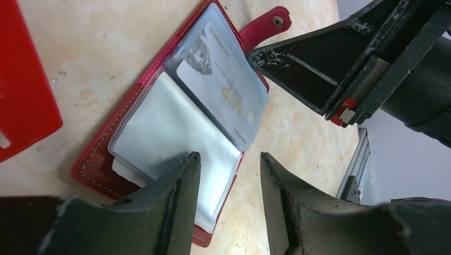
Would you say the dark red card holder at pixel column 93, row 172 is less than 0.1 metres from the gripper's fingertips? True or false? true
